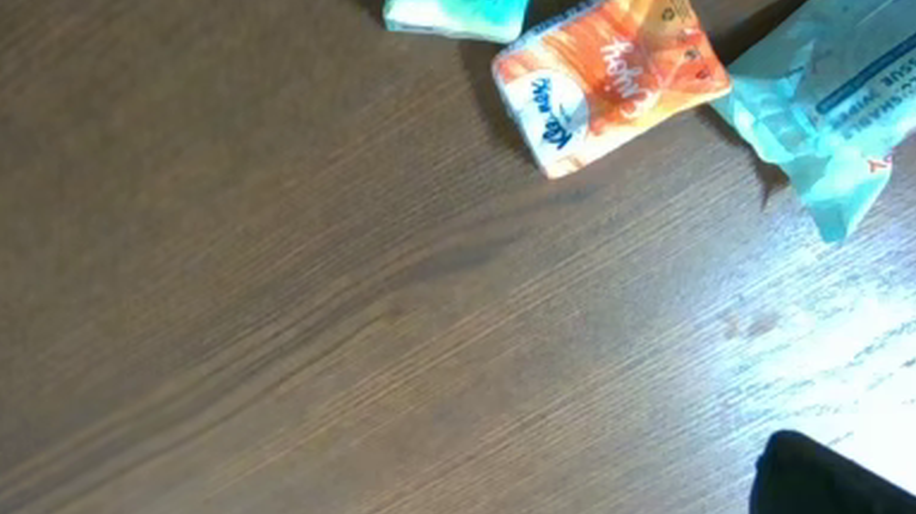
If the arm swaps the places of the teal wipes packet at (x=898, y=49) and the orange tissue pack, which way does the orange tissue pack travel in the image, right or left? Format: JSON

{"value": "right"}

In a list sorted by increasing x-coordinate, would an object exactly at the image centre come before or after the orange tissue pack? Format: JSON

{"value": "before"}

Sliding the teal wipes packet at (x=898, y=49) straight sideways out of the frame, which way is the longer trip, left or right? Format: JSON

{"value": "left"}

